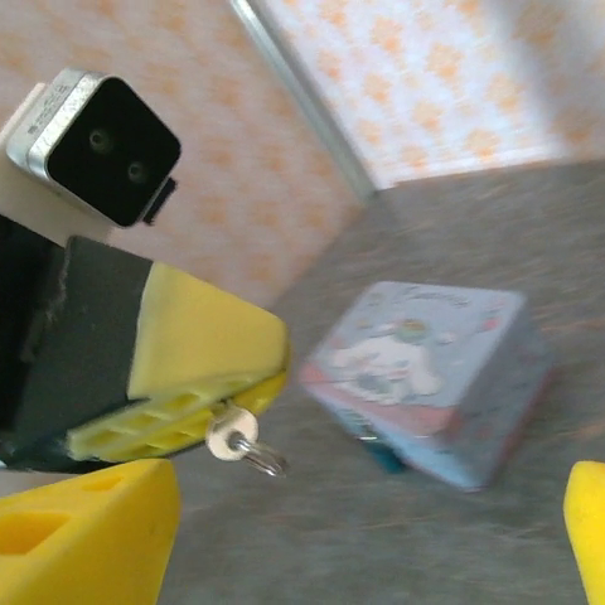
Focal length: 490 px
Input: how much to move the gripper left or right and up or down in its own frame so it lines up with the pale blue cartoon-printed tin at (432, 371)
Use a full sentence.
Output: In the gripper's own frame, pointing the fingers straight at the pale blue cartoon-printed tin at (432, 371) calls for a shift of 42 mm to the right and 124 mm down.
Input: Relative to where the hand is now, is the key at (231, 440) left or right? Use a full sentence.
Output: To bring the tool in line with the key at (231, 440), nudge it left.
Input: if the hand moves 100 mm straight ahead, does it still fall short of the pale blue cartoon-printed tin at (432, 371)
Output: Yes
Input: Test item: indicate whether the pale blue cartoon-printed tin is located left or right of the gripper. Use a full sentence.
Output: Compared with the jaws, the pale blue cartoon-printed tin is off to the right.
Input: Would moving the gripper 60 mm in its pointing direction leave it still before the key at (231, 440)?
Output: No
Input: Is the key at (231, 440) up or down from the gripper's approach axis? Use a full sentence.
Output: In the gripper's frame, pointing straight at the key at (231, 440) requires the gripper to move down.
